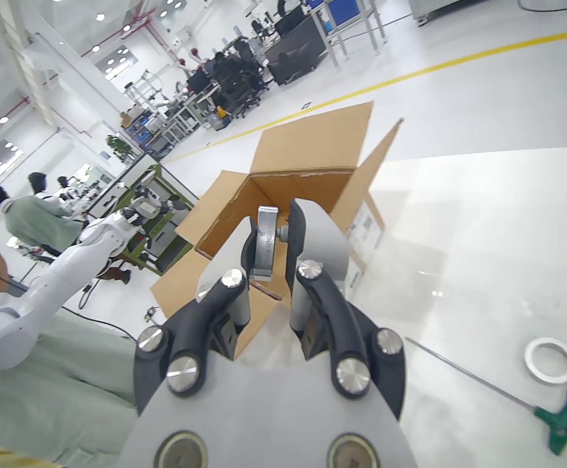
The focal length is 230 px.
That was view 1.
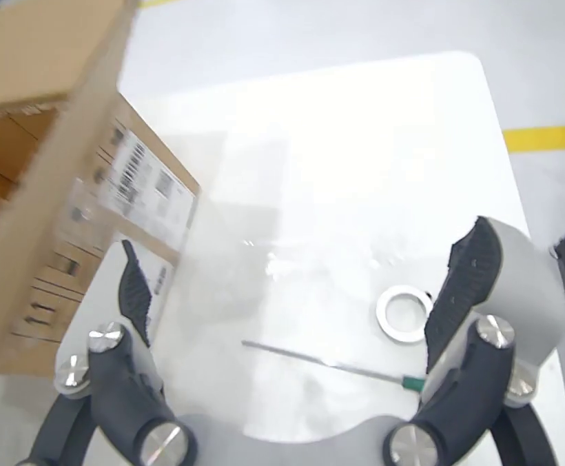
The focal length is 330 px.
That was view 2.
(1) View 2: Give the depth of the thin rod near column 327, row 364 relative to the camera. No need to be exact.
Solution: roughly 12 inches
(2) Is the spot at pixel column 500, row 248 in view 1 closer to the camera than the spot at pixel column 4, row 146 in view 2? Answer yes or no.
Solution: yes
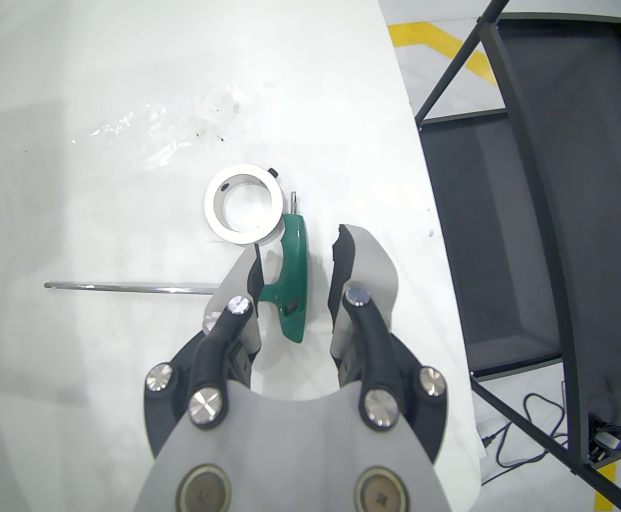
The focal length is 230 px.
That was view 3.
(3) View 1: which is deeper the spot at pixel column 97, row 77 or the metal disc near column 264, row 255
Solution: the spot at pixel column 97, row 77
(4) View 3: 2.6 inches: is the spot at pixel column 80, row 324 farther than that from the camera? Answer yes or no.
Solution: yes
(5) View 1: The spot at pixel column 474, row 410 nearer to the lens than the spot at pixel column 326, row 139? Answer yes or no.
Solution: yes
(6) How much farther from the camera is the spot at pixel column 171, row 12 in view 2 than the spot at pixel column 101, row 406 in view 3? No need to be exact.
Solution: 73 inches
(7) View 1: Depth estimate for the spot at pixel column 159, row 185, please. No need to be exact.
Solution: roughly 67 inches
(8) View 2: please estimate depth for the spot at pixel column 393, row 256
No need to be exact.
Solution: roughly 13 inches
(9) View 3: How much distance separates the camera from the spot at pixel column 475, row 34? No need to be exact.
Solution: roughly 15 inches
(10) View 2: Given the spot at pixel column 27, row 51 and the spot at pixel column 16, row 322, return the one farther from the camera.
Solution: the spot at pixel column 27, row 51
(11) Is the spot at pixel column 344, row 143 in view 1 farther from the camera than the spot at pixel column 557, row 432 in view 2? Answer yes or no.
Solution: yes
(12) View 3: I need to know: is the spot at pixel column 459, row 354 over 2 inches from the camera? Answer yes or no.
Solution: yes
